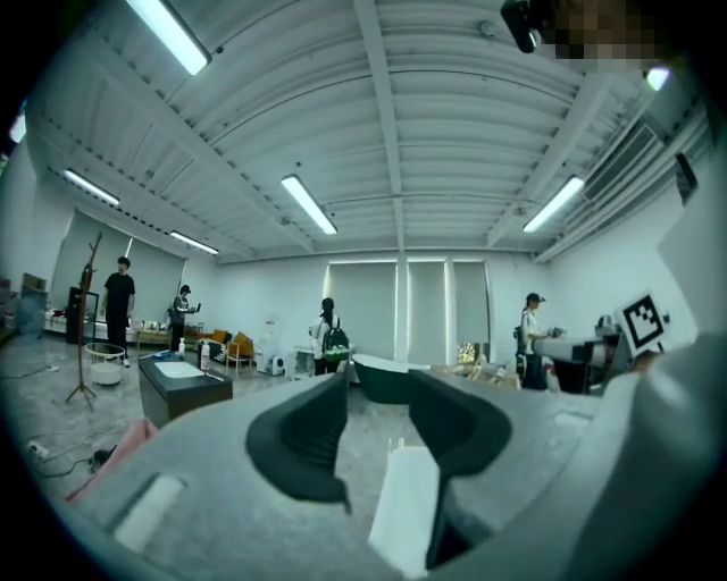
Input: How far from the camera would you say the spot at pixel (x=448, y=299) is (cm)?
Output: 308.8 cm
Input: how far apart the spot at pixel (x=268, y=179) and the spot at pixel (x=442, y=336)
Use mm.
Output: 3637 mm
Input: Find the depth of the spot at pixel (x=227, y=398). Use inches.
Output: 31.4 in
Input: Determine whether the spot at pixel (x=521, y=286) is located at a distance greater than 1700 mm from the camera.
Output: yes
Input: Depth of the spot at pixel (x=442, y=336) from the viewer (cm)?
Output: 297.9 cm
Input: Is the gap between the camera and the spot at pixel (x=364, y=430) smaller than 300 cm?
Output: yes
